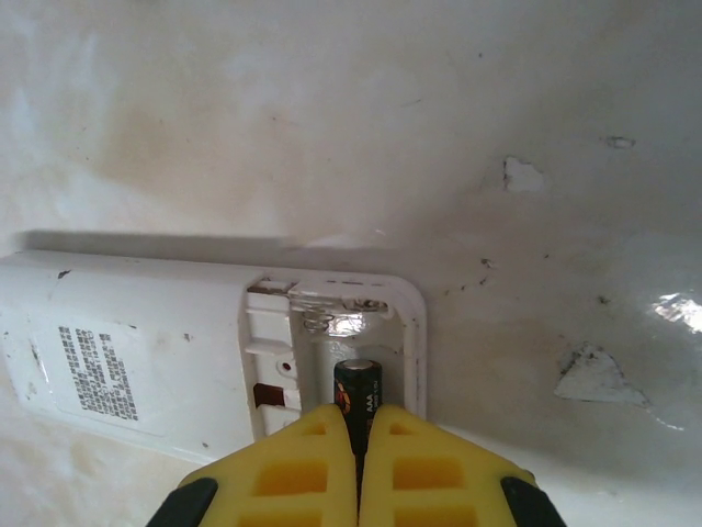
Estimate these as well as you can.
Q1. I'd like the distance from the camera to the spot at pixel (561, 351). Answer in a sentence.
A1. Along the camera's viewing axis, the spot at pixel (561, 351) is 8.5 cm out.

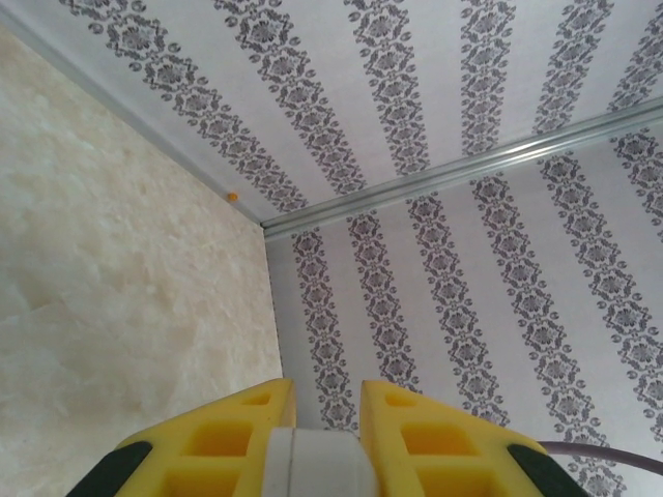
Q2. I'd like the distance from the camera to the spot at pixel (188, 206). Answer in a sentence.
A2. Along the camera's viewing axis, the spot at pixel (188, 206) is 60.6 cm out.

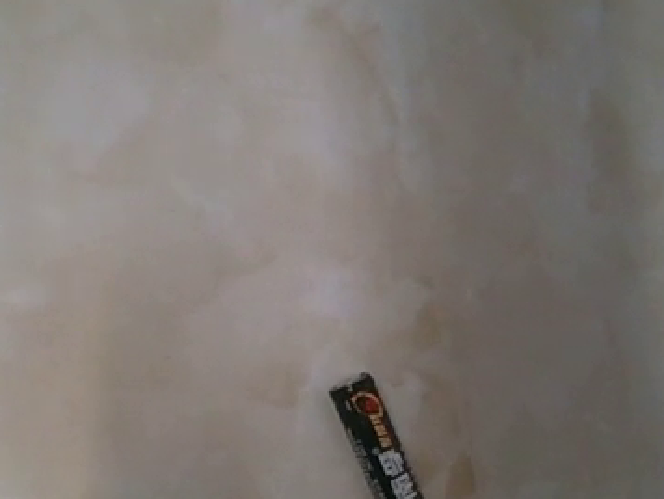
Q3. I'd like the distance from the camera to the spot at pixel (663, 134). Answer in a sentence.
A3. Along the camera's viewing axis, the spot at pixel (663, 134) is 20.9 cm out.

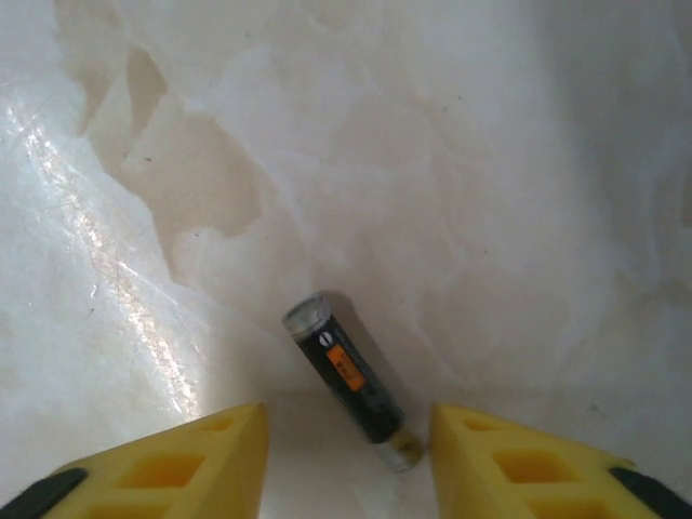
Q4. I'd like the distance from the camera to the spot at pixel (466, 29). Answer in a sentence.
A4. Along the camera's viewing axis, the spot at pixel (466, 29) is 8.2 cm out.

